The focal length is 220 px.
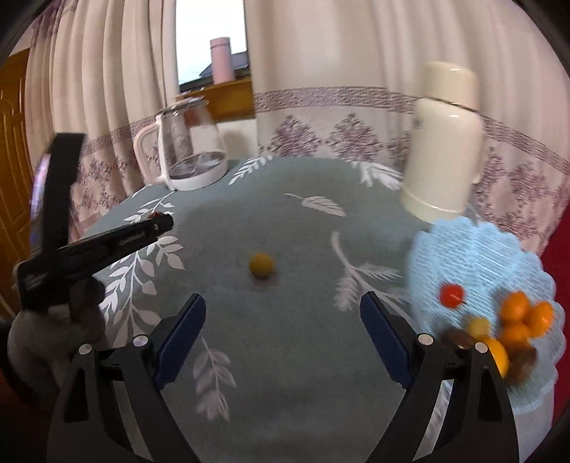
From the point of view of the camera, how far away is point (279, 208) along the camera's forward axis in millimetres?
331

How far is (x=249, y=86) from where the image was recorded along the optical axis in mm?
491

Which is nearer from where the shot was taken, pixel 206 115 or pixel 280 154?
pixel 206 115

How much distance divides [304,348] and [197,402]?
0.326 feet

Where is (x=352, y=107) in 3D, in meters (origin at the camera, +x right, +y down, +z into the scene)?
(0.162, -0.301, 0.434)

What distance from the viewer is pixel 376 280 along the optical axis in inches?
8.21

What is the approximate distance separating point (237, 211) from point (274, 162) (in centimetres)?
20.1

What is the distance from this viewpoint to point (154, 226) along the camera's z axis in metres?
0.148

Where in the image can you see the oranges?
[520,315]

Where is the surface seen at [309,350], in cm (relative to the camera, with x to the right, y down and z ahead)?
(2.1, 9.4, 16.0)

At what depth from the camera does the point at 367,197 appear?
0.342m

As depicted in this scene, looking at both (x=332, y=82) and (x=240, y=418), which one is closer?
(x=240, y=418)

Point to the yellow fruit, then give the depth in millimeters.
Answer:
[262,264], 222 millimeters

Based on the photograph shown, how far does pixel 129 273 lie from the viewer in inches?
9.53

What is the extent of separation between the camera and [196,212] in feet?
1.141

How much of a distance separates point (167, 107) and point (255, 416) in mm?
494

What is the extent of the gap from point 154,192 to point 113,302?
31.3cm

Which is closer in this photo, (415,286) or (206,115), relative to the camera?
(415,286)

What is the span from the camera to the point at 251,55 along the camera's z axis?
14.87 inches
